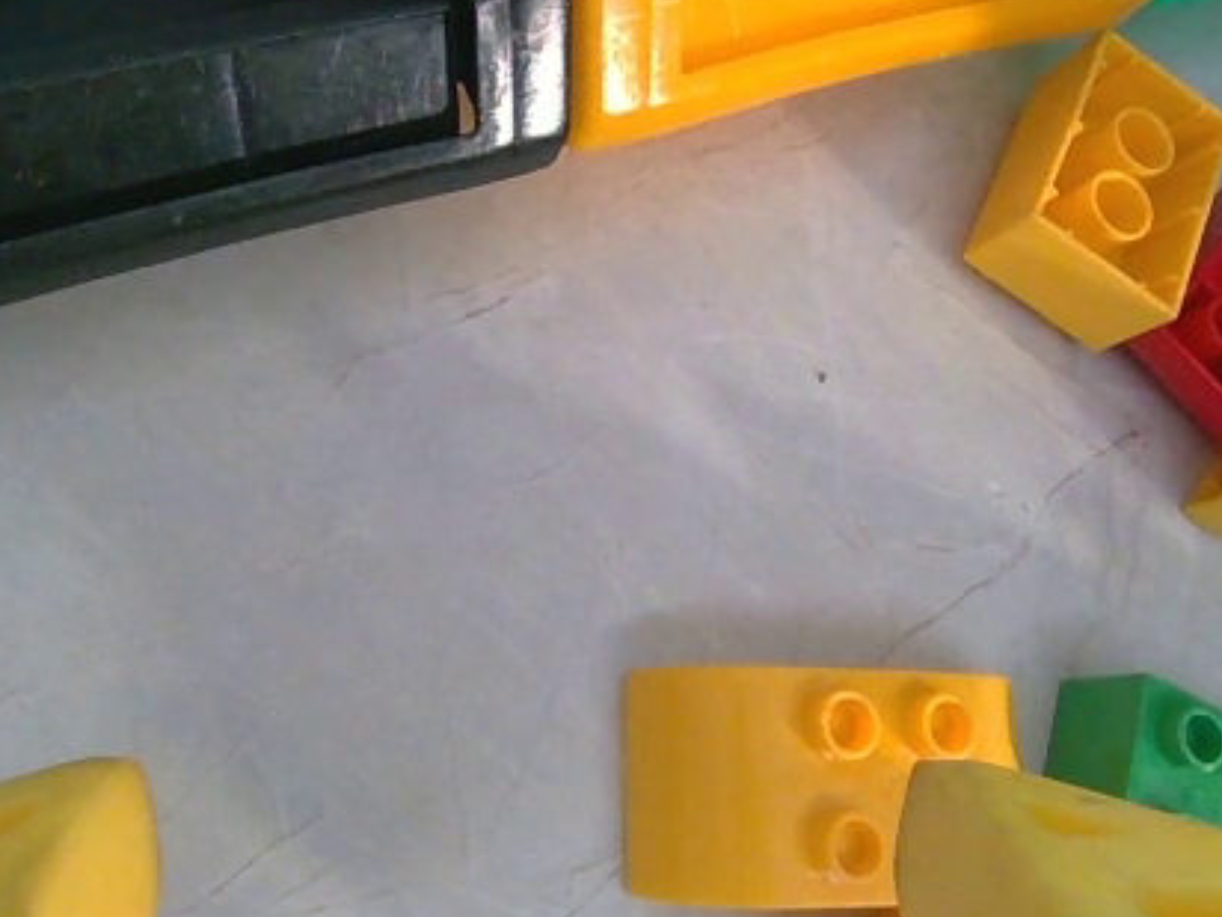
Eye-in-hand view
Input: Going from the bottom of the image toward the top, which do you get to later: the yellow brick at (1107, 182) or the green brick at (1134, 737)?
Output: the yellow brick
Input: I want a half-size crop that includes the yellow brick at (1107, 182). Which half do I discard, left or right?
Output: left
